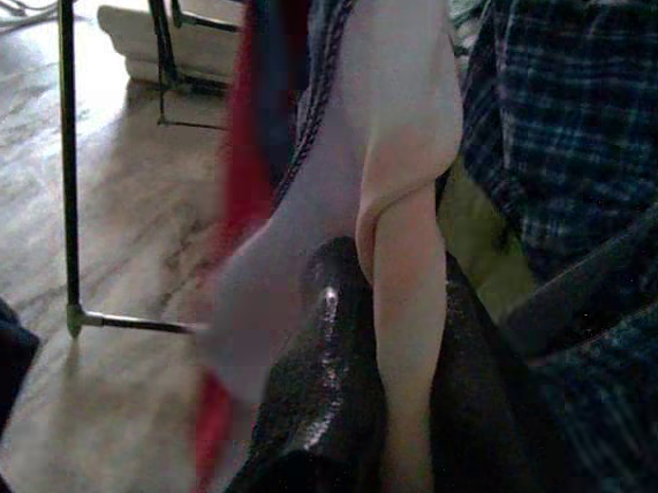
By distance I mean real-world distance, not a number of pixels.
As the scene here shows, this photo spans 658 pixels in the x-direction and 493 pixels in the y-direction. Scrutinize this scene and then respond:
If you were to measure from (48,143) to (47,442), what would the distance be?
62.8 centimetres

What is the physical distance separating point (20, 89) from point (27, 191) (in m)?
0.351

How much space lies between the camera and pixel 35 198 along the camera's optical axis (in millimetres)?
880

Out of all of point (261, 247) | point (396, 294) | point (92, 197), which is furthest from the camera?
point (92, 197)

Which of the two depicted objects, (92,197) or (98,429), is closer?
(98,429)

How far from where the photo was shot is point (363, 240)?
67 mm

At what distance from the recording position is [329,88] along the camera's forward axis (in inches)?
3.19

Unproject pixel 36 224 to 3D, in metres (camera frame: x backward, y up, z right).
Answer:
(-0.844, 0.040, -0.522)

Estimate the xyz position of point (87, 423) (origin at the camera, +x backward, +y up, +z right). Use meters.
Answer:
(-0.651, -0.241, -0.329)

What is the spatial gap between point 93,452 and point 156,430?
78 millimetres

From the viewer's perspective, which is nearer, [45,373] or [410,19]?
[410,19]

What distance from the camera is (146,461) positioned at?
634mm

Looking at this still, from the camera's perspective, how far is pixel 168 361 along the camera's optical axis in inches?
28.84

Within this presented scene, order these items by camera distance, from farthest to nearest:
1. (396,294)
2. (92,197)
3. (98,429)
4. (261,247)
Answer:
(92,197) > (98,429) > (261,247) > (396,294)

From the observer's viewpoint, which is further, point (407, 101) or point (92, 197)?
point (92, 197)

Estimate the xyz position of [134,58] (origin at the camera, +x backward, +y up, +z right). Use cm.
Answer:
(-113.7, 46.1, -47.6)

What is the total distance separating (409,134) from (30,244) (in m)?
0.918

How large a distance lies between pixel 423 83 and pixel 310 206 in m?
0.044

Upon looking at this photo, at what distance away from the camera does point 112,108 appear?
3.585 ft

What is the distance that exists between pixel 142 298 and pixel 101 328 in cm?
7.5

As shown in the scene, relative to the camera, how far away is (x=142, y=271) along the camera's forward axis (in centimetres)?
81.9

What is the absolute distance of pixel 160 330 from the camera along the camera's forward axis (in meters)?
0.740

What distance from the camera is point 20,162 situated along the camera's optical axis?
929mm
